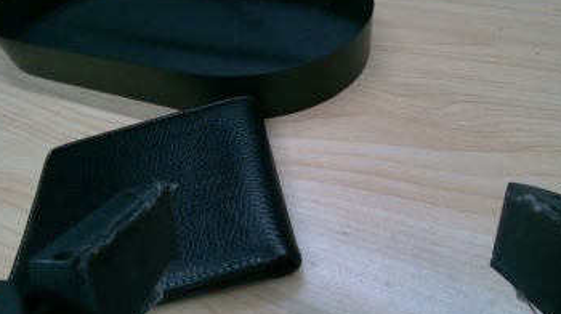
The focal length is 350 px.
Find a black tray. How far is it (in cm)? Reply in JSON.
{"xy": [180, 50], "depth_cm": 25.2}
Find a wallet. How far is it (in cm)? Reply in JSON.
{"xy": [199, 149], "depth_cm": 16.4}
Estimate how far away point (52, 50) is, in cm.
21.4
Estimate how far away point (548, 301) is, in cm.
7.4
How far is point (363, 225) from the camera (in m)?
0.151
